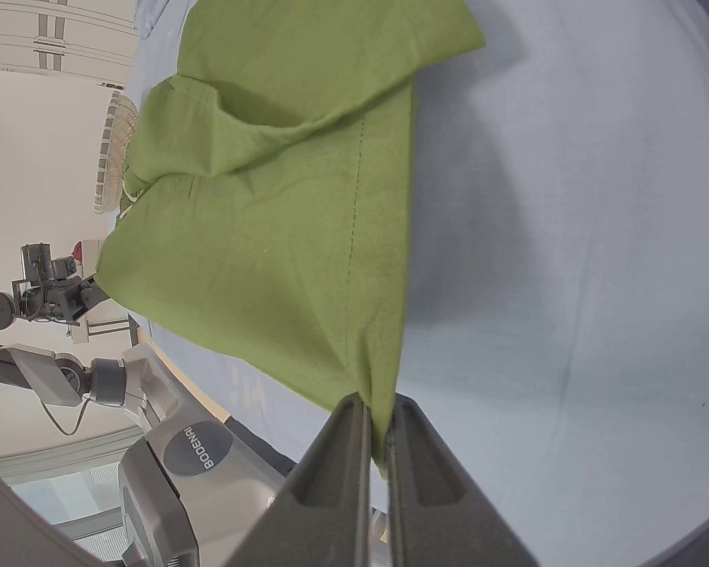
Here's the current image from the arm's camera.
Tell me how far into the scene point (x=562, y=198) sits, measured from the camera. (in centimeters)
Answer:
7 cm or so.
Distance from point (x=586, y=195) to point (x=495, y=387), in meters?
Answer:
Estimated: 0.07 m.
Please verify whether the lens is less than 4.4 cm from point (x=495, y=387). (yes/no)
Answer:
no
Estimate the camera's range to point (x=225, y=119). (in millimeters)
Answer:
Close to 152 mm.
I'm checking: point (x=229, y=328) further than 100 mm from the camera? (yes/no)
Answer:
yes
